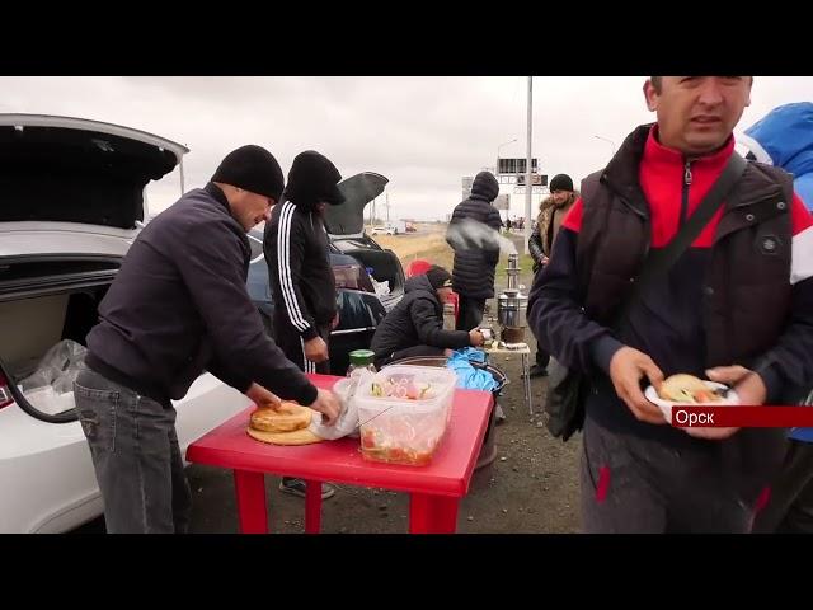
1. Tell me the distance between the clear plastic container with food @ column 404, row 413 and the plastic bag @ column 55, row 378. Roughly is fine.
159 centimetres
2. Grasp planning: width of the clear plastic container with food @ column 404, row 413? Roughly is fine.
27 centimetres
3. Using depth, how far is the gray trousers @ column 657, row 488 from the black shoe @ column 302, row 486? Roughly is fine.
198 centimetres
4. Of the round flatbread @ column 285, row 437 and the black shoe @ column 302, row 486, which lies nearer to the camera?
the round flatbread
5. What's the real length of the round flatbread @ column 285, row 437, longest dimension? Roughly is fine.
21 centimetres
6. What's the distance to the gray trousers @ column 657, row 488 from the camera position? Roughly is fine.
164 centimetres
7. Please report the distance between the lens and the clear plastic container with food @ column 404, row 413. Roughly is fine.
183 centimetres
